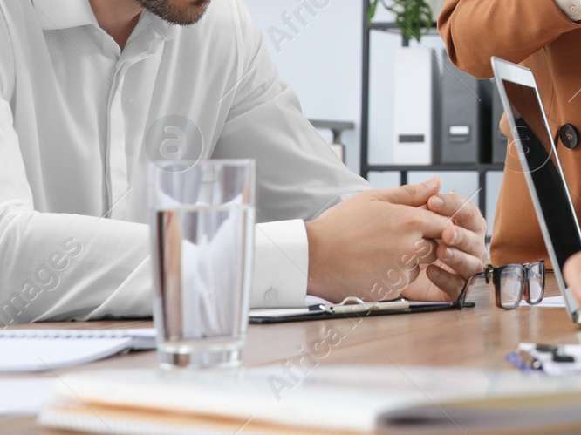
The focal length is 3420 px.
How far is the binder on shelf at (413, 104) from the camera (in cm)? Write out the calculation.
Edge pixels: (417, 45), (416, 165)
True size ≈ 21.1 cm
Apparent size = √((417 - 416)² + (165 - 45)²) = 120 px
Distance from the camera = focal length × true size / apparent size = 3420 × 21.1 / 120 = 601.4 cm
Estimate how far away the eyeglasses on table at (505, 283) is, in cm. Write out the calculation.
Edge pixels: (455, 300), (544, 288)
True size ≈ 8.2 cm
Apparent size = √((544 - 455)² + (300 - 288)²) = 90 px
Distance from the camera = focal length × true size / apparent size = 3420 × 8.2 / 90 = 311.6 cm
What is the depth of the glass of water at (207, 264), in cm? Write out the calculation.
Edge pixels: (201, 160), (201, 368)
True size ≈ 16.7 cm
Apparent size = 368 - 160 = 208 px
Distance from the camera = focal length × true size / apparent size = 3420 × 16.7 / 208 = 274.6 cm
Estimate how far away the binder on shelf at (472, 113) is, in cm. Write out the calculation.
Edge pixels: (444, 50), (446, 163)
True size ≈ 20.1 cm
Apparent size = √((446 - 444)² + (163 - 50)²) = 113 px
Distance from the camera = focal length × true size / apparent size = 3420 × 20.1 / 113 = 608.3 cm
